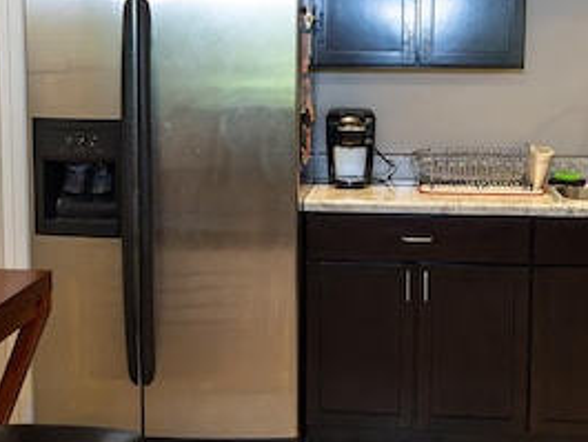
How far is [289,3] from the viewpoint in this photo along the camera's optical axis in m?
3.19

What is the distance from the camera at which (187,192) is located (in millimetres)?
3334

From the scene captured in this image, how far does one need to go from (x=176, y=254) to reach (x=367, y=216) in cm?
66

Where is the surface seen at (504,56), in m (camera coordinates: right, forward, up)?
(0.77, 3.57, 0.60)

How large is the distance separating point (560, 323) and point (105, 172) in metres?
1.65

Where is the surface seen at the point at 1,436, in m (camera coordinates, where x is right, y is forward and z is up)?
(-0.59, 2.11, -0.44)

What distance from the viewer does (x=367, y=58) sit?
364 cm

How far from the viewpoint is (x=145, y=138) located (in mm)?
3290

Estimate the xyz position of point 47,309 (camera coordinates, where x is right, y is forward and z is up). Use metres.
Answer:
(-0.57, 2.39, -0.20)

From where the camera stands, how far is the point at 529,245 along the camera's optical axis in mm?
3407

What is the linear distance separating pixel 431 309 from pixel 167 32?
1312 millimetres

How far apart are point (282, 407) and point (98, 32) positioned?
140 centimetres

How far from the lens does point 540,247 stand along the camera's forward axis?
3402mm

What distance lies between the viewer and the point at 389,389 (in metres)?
3.57

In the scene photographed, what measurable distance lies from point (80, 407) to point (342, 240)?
3.52ft

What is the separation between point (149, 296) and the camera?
11.2 feet

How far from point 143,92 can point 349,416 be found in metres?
1.36

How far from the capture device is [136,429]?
3.53 meters
